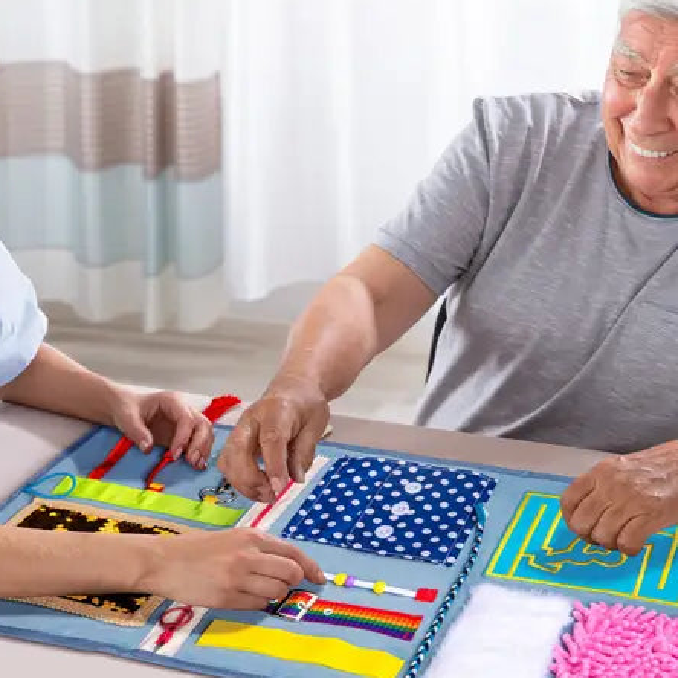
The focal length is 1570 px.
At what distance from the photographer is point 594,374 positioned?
1.89 m

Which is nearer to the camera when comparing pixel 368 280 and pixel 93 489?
pixel 93 489

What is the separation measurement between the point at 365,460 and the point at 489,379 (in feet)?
1.29

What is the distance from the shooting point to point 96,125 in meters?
3.46

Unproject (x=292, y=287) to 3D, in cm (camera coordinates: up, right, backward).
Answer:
(12, -11, -363)

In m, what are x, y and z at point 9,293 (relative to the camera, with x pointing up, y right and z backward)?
(0.05, -0.38, -1.78)

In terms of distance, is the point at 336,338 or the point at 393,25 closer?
the point at 336,338

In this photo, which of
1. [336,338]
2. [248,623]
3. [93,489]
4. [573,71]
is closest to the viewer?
[248,623]

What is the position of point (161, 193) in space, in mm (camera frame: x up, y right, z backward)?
(327, -399, -3502)

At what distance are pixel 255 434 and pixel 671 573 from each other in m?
0.45

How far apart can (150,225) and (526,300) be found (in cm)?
170

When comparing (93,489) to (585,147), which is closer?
(93,489)

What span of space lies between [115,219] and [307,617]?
2337 millimetres

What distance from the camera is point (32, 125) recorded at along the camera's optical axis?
3.52 m

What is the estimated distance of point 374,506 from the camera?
1.53 metres

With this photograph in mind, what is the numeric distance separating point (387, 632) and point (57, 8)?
2.47 metres

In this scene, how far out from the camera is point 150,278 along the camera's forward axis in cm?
352

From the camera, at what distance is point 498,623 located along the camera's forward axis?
1.33m

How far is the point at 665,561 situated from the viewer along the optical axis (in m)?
1.45

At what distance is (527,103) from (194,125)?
1.55 metres

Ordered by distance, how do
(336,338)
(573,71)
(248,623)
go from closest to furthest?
(248,623) < (336,338) < (573,71)

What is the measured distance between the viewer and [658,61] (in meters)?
1.78

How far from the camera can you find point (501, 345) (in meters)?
1.96
